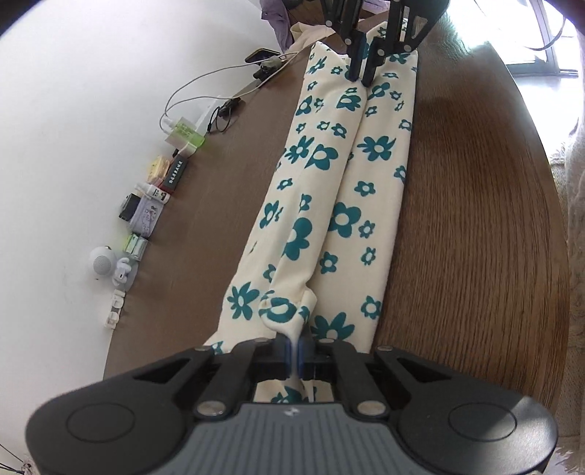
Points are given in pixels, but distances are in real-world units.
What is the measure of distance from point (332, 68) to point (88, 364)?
824 millimetres

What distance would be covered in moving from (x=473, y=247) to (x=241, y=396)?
0.137 metres

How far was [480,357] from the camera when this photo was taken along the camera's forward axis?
0.105 metres

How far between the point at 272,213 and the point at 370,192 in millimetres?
80

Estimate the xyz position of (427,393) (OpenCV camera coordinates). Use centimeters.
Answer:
(3.6, 3.5, 6.1)

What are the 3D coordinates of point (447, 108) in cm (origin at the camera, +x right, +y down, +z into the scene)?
(12.7, -12.9, 16.9)

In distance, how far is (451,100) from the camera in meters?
0.167

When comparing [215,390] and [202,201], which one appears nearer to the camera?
[215,390]

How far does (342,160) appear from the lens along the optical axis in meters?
0.194

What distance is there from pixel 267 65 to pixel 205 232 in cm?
41.9

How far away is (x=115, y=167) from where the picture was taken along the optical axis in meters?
0.591

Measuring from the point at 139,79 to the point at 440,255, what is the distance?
90.8cm

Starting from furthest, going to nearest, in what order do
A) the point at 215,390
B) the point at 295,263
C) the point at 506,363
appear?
the point at 295,263, the point at 506,363, the point at 215,390

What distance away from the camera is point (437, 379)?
0.233ft

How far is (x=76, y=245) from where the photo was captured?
1.751ft

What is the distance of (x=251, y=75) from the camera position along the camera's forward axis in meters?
0.872

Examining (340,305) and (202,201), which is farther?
(202,201)

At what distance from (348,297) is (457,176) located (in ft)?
0.356

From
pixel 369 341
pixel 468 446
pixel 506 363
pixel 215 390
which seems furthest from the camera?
pixel 369 341

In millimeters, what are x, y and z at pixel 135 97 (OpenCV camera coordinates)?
(-466, -499, 594)

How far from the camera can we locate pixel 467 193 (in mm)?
139

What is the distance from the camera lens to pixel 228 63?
79.7 centimetres

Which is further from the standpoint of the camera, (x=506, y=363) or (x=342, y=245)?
(x=342, y=245)
